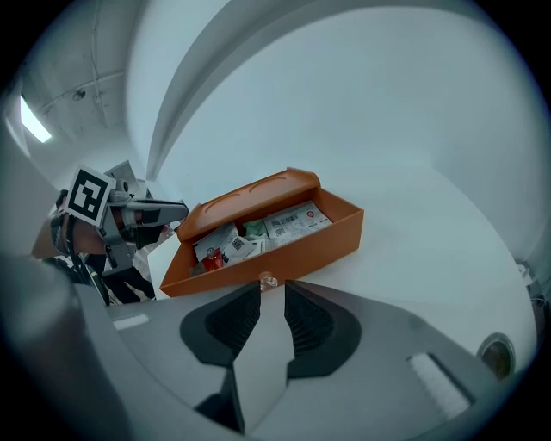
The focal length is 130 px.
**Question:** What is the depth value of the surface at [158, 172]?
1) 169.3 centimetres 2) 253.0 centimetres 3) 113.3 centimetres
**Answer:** 1

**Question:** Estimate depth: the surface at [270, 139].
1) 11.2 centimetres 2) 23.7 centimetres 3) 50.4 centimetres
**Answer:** 3

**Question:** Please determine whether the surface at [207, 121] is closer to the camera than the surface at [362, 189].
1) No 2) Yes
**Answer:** 1

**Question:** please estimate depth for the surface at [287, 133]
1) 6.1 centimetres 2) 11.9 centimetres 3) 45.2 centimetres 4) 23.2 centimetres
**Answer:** 3

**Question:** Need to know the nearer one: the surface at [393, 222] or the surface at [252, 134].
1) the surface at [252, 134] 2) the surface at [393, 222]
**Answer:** 2

